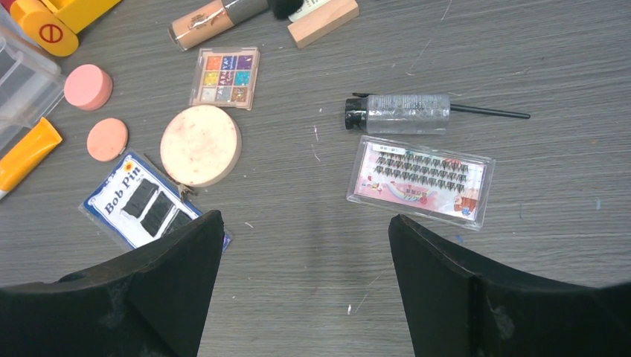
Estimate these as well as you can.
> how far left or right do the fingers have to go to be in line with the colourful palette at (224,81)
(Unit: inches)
3.6 inches to the left
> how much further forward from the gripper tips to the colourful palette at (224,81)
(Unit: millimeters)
230 millimeters
